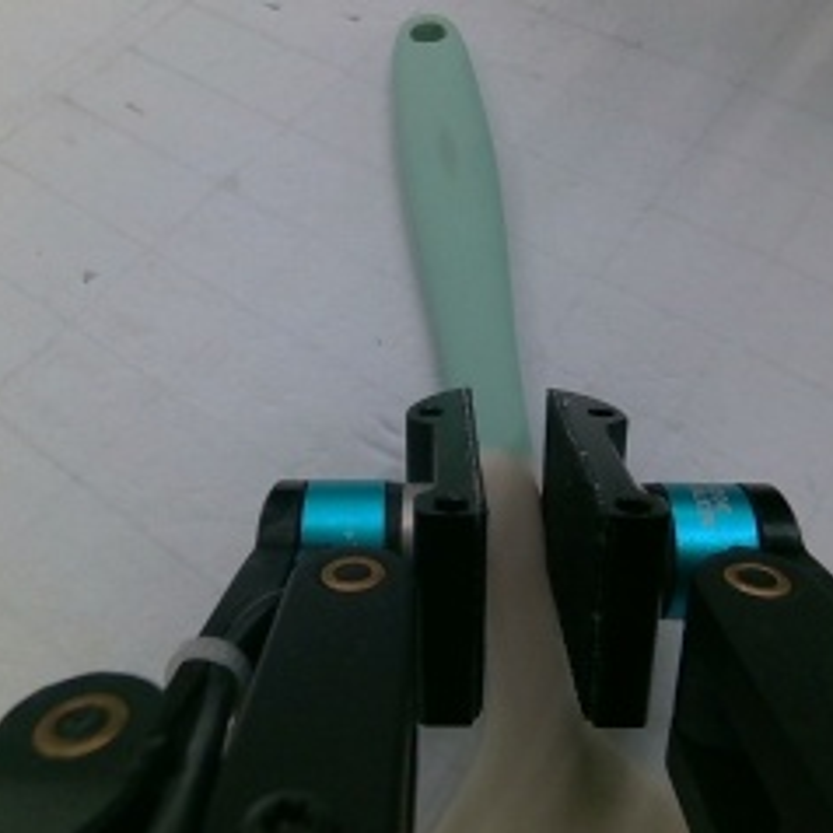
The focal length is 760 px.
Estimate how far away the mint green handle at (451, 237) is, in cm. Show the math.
Real size ≈ 1.7 cm
Edges: (411, 244), (504, 229)
Size in pixels = √((504 - 411)² + (244 - 229)²) = 94 px
Distance from the camera = focal length × real size / size in pixels = 760 × 1.7 / 94 = 13.7 cm
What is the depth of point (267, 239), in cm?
14.2
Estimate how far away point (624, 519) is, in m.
0.07
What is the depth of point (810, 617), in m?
0.06
